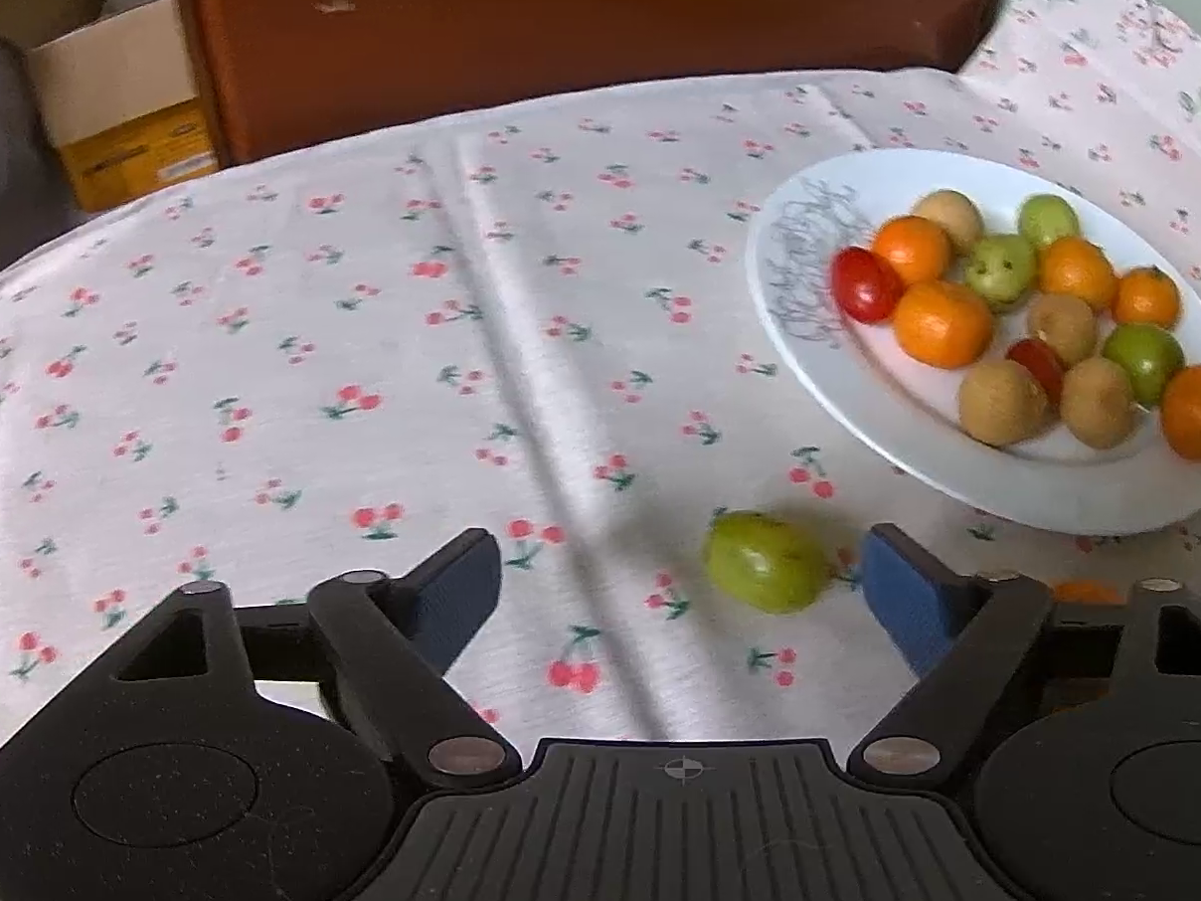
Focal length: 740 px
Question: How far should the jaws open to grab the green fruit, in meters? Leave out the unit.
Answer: 0.023

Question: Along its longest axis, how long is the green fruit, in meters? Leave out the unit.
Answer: 0.032

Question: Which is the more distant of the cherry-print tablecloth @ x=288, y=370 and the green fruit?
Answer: cherry-print tablecloth

